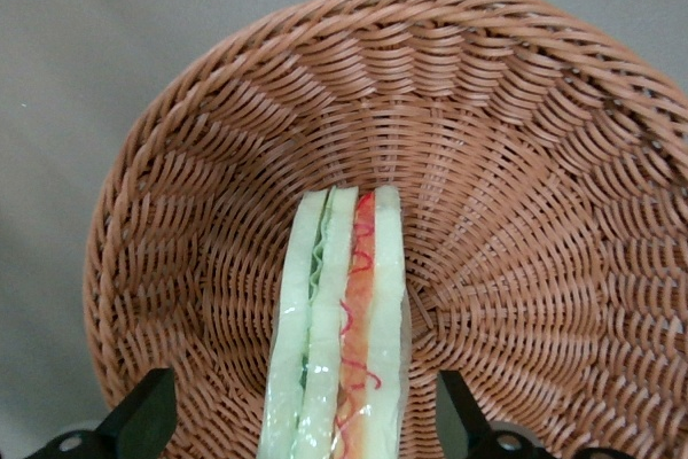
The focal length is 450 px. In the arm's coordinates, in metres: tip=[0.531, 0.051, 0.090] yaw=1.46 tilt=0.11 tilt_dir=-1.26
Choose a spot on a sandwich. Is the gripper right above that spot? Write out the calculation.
Sandwich: pixel (341, 355)
Where the gripper would land: (309, 376)
Error right in the image ≈ 0.011 m
Error up in the image ≈ 0.006 m
Image right, in the arm's axes = (cos(yaw), sin(yaw)) = (cos(1.46), sin(1.46)) = (0.111, 0.994)
Image up, in the arm's axes = (-sin(yaw), cos(yaw)) = (-0.994, 0.111)
Move = error right · image right + error up · image up = 0.011 · (0.111, 0.994) + 0.006 · (-0.994, 0.111) = (-0.005, 0.012) m
Goal = tip + move = (0.531, 0.051) + (-0.005, 0.012) = (0.526, 0.063) m
Distance to move = √((-0.005)² + 0.012²) = 0.013 m
Lined up (within 0.02 m)? 0.013 < 0.02, so yes
